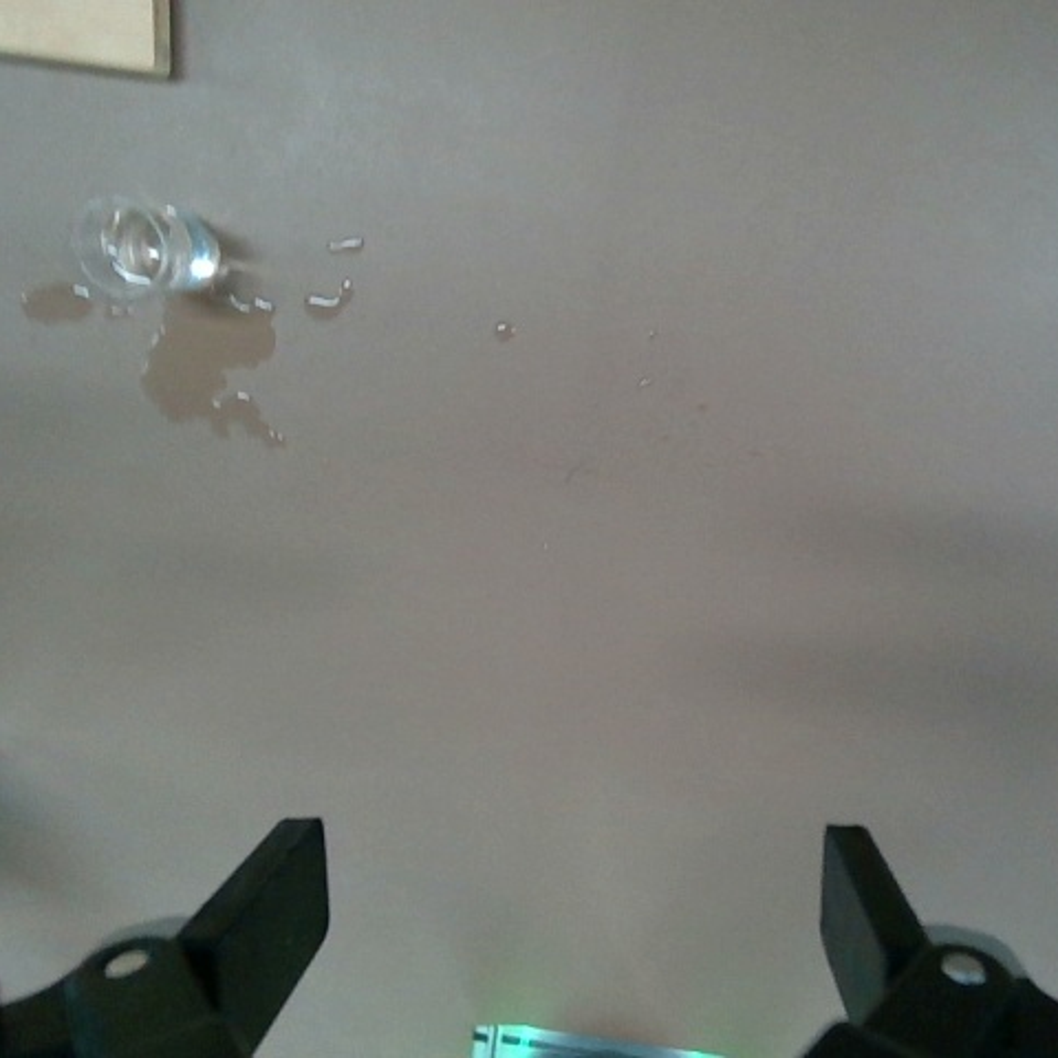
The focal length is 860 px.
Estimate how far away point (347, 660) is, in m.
0.564
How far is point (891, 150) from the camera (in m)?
0.470
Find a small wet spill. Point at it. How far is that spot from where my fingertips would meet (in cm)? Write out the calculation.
Where the fingertips would meet: pixel (582, 843), depth ≈ 16.4 cm
Small wet spill: pixel (62, 303), depth ≈ 50.5 cm
Ahead = object depth - fingertip depth = 50.5 - 16.4 = 34.1 cm
Right of the fingertips ≈ -33.3 cm
Down from the fingertips ≈ -19.7 cm
Straight-line distance = √(ahead² + right² + down²) = √(34.1² + (-33.3)² + (-19.7)²) = 51.6 cm
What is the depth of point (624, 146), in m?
0.473
